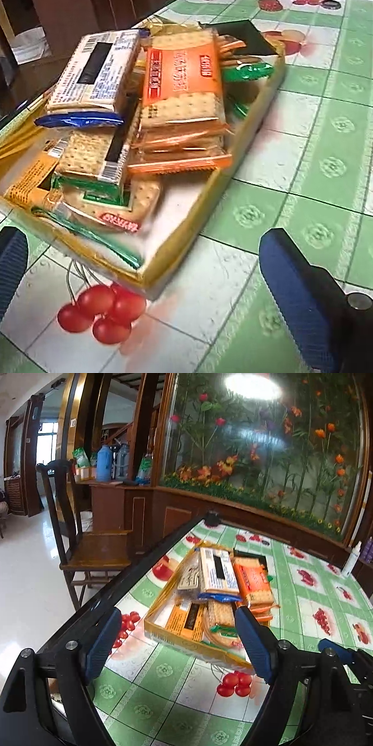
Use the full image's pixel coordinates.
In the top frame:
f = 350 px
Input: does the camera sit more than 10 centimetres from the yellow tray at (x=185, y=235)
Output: Yes.
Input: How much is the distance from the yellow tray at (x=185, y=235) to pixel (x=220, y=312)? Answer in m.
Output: 0.054 metres.
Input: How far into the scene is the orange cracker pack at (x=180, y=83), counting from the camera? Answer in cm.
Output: 24.2 centimetres.
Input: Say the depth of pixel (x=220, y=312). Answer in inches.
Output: 7.9 inches.
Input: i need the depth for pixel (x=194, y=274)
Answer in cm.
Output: 22.3 centimetres.
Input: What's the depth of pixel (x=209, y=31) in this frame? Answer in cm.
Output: 27.1 centimetres.
